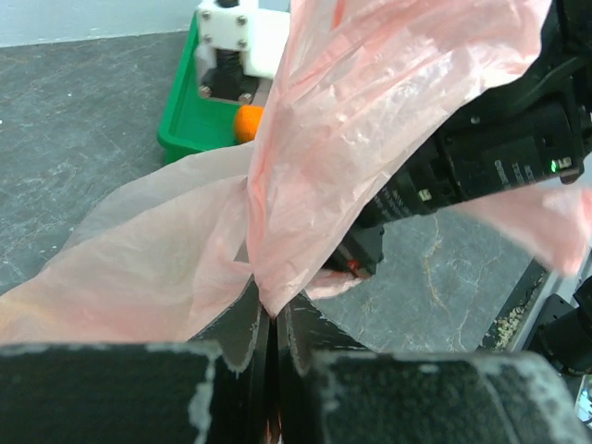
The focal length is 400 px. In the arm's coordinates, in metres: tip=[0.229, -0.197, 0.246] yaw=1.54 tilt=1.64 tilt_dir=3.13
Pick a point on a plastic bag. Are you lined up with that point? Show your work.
Plastic bag: at (384, 68)
Where the gripper would land if lowered vertically: (274, 272)
Error right in the image ≈ 0.004 m
Error up in the image ≈ 0.003 m
Image right, in the arm's axes = (cos(yaw), sin(yaw)) = (cos(1.54), sin(1.54)) = (0.031, 1.000)
Image up, in the arm's axes = (-sin(yaw), cos(yaw)) = (-1.000, 0.031)
Move = error right × image right + error up × image up = 0.004 × (0.031, 1.000) + 0.003 × (-1.000, 0.031) = (-0.003, 0.004) m
New position = tip + move = (0.229, -0.197) + (-0.003, 0.004) = (0.226, -0.193) m
Distance to move = √((-0.003)² + 0.004²) = 0.005 m
Lined up (within 0.02 m)? 0.005 < 0.02, so yes
